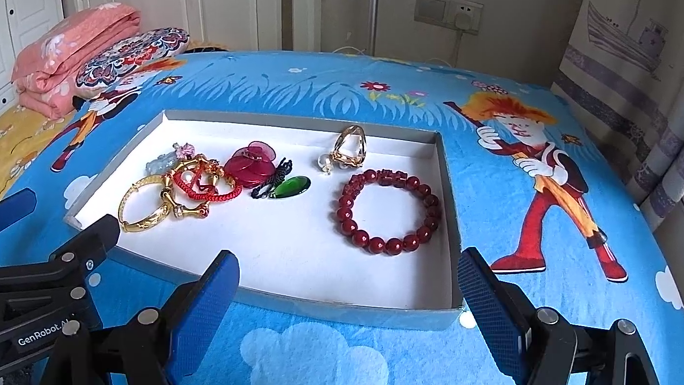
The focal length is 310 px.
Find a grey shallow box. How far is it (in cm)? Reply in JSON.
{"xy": [301, 135], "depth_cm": 28.2}
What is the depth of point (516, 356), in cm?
6.2
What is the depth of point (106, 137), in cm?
29.9
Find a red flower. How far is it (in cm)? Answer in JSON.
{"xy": [376, 86], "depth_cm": 40.6}
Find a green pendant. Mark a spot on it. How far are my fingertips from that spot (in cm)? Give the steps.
Where the fingertips would meet: at (352, 258), depth ≈ 12.9 cm
Green pendant: at (291, 187), depth ≈ 23.7 cm
Forward = object depth - fingertip depth = 23.7 - 12.9 = 10.8 cm
Right of the fingertips ≈ -4.7 cm
Down from the fingertips ≈ -2.6 cm
Straight-line distance = sqrt(forward^2 + right^2 + down^2) = sqrt(10.8^2 + (-4.7)^2 + (-2.6)^2) = 12.1 cm
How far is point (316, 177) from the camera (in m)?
0.26
